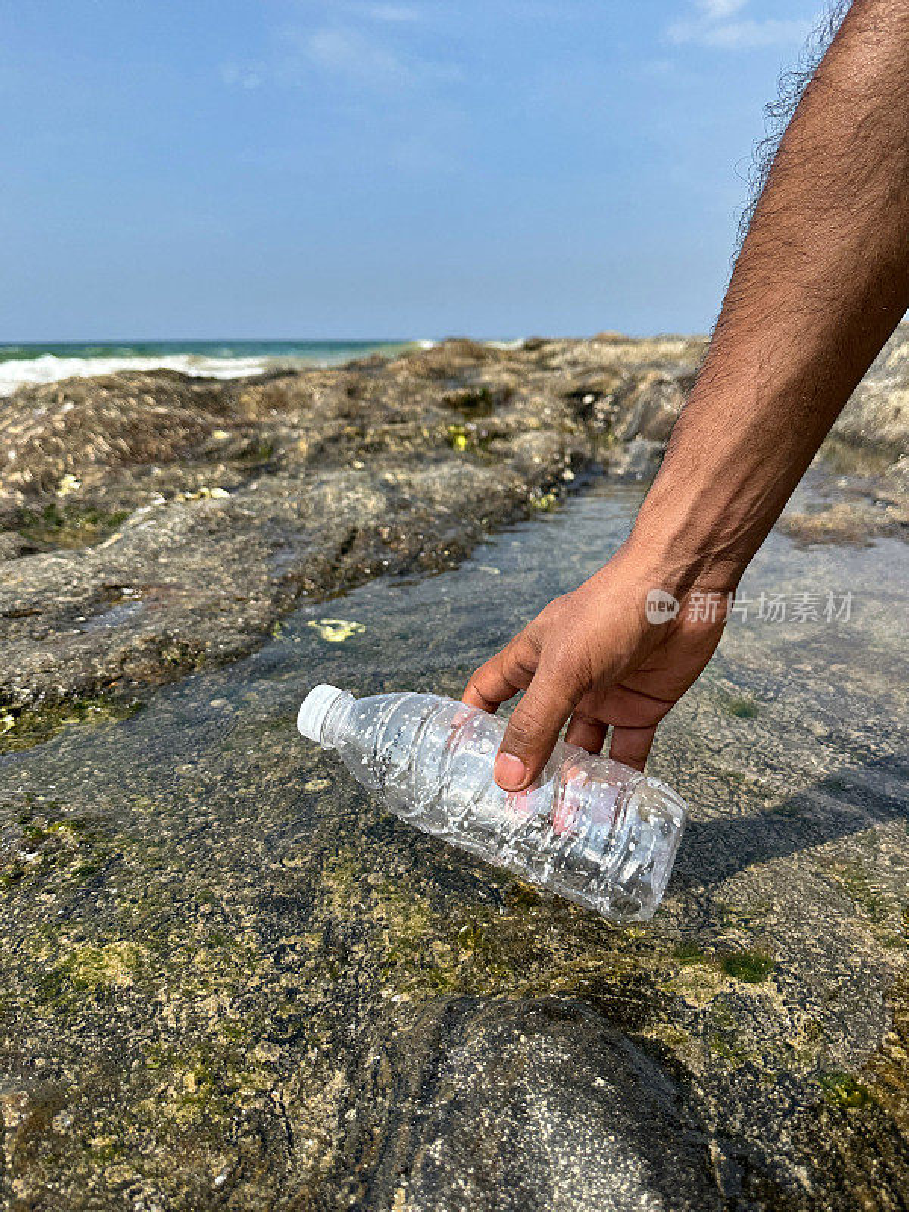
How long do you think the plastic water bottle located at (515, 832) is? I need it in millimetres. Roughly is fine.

Approx. 205 mm.

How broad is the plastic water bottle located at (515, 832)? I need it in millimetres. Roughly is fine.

Approx. 69 mm.

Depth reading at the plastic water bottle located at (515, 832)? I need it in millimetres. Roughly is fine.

Approx. 469 mm.

